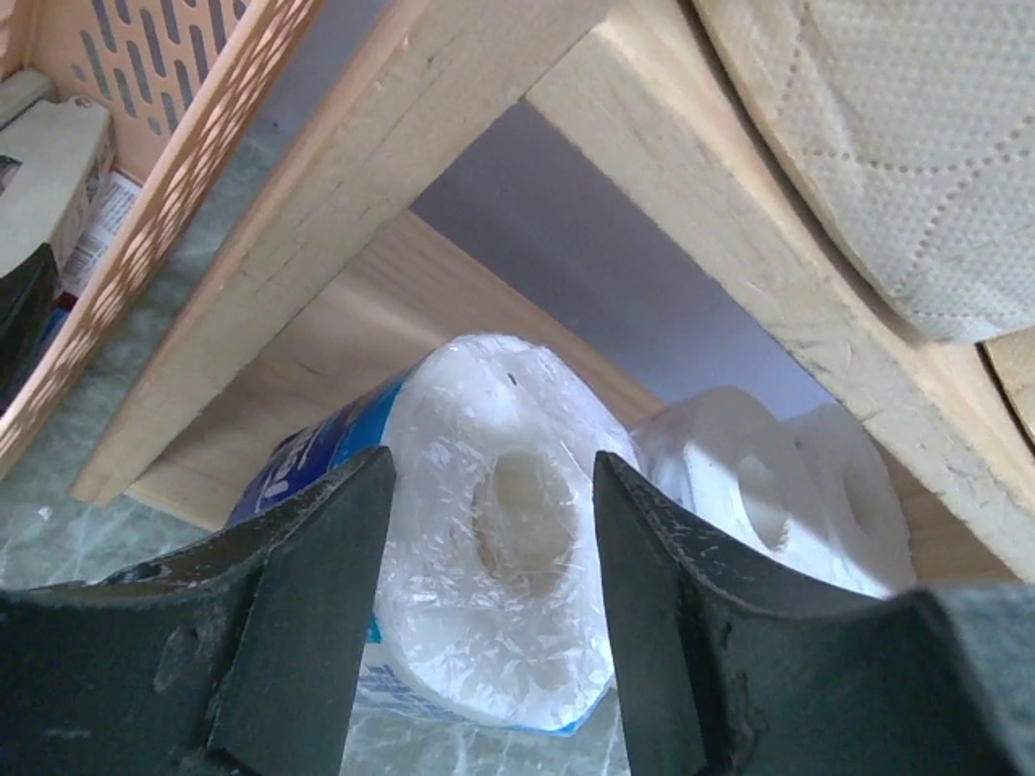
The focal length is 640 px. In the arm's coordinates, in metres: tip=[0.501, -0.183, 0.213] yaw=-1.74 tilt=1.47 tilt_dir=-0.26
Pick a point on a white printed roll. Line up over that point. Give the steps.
White printed roll: at (717, 453)
Spot straight below the gripper: (521, 472)
Offset right in the image ≈ 0.120 m
Offset up in the image ≈ 0.053 m
Image right, in the arm's axes = (cos(yaw), sin(yaw)) = (cos(-1.74), sin(-1.74)) = (-0.168, -0.986)
Image up, in the arm's axes = (-sin(yaw), cos(yaw)) = (0.986, -0.168)
Move = offset right × image right + offset up × image up = 0.120 × (-0.168, -0.986) + 0.053 × (0.986, -0.168) = (0.032, -0.127) m
Goal = tip + move = (0.501, -0.183) + (0.032, -0.127) = (0.533, -0.310) m
Length of the move = √(0.032² + (-0.127)²) = 0.131 m
Already lined up (within 0.02 m)? 0.131 ≥ 0.02, so no
